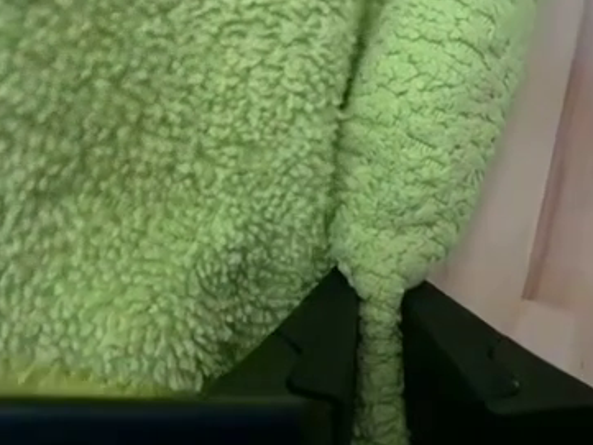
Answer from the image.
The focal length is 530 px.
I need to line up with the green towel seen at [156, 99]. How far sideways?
Left: 3.9 centimeters

